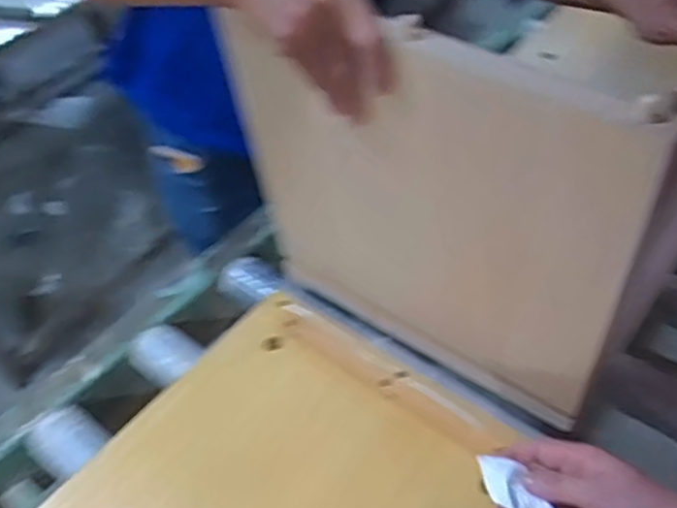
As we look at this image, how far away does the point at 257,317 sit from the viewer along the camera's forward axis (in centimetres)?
78.5

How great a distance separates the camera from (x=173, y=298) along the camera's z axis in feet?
2.832

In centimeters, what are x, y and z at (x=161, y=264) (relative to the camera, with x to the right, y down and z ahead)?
(-46.7, 3.3, 177.7)

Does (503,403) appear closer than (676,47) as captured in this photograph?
No

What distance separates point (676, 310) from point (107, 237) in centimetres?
159.8

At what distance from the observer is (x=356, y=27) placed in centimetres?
47.5

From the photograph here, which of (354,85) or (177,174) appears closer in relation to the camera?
(354,85)

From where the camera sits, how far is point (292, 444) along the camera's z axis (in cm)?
67.4

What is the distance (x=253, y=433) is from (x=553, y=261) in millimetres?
351

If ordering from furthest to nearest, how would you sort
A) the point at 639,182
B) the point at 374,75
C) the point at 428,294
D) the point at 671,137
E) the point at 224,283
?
the point at 224,283
the point at 428,294
the point at 374,75
the point at 639,182
the point at 671,137

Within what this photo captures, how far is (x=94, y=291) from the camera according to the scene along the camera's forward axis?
1780mm

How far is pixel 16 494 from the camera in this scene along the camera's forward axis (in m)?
0.741

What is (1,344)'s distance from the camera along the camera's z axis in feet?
5.270

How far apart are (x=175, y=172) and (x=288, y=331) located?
34.5 centimetres

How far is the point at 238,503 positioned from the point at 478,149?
419 millimetres

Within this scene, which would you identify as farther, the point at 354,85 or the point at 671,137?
the point at 354,85

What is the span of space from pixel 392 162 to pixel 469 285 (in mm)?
138

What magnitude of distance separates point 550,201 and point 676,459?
378mm

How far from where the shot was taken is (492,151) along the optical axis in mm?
490

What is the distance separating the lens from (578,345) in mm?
583

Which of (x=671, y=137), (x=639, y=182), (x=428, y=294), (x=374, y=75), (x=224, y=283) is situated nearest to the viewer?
(x=671, y=137)

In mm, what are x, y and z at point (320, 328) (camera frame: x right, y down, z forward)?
(-20, 87, 756)

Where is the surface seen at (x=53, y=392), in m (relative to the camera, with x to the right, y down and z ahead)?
(-0.332, 0.164, 0.774)
